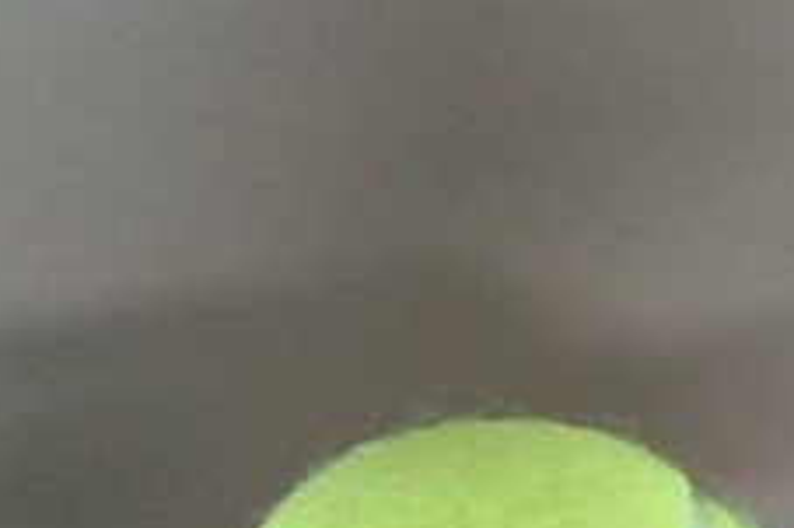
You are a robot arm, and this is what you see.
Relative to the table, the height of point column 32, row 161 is 0.000 m.
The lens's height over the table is 0.205 m.
